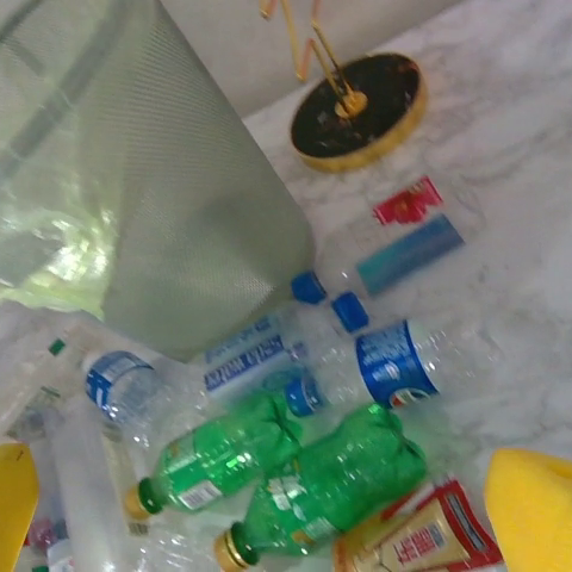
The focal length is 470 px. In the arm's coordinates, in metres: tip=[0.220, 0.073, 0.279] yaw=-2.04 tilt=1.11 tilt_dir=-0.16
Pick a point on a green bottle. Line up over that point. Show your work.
Green bottle: pixel (360, 467)
Where the gripper would land: (474, 553)
Gap right in the picture ≈ -0.058 m
Gap up in the picture ≈ 0.050 m
Picture right, in the arm's axes = (cos(yaw), sin(yaw)) = (cos(-2.04), sin(-2.04)) = (-0.452, -0.892)
Picture up, in the arm's axes = (-sin(yaw), cos(yaw)) = (0.892, -0.452)
Move = gap right · picture right + gap up · picture up = -0.058 · (-0.452, -0.892) + 0.050 · (0.892, -0.452) = (0.071, 0.029) m
Target = tip + move = (0.220, 0.073) + (0.071, 0.029) = (0.291, 0.102) m
Length of the move = √(0.071² + 0.029²) = 0.077 m
Lined up before moving (within 0.02 m)? 0.077 ≥ 0.02, so no
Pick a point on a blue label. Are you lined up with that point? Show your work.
Blue label: pixel (392, 370)
Where the gripper would land: (474, 553)
Gap right in the picture ≈ -0.027 m
Gap up in the picture ≈ 0.110 m
Picture right, in the arm's axes = (cos(yaw), sin(yaw)) = (cos(-2.04), sin(-2.04)) = (-0.452, -0.892)
Picture up, in the arm's axes = (-sin(yaw), cos(yaw)) = (0.892, -0.452)
Move = gap right · picture right + gap up · picture up = -0.027 · (-0.452, -0.892) + 0.110 · (0.892, -0.452) = (0.110, -0.026) m
Target = tip + move = (0.220, 0.073) + (0.110, -0.026) = (0.330, 0.047) m
Length of the move = √(0.110² + (-0.026)²) = 0.113 m
Lined up (within 0.02 m)? 0.113 ≥ 0.02, so no
